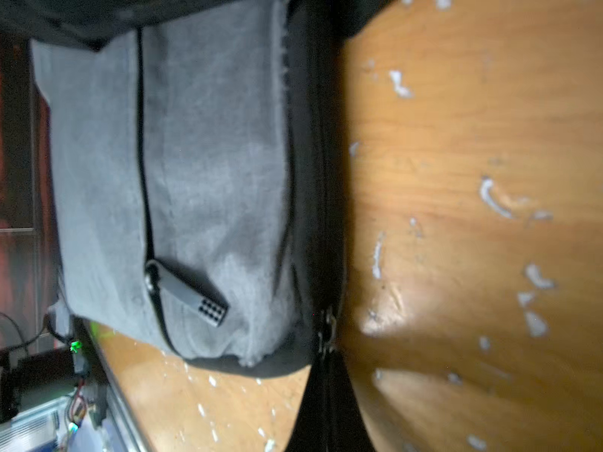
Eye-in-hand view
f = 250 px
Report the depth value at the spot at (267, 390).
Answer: 12.6cm
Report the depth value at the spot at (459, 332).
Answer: 6.8cm
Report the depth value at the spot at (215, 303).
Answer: 9.5cm
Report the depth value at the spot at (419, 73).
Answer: 7.2cm
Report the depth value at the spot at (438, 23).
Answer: 6.8cm
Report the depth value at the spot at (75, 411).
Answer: 39.4cm
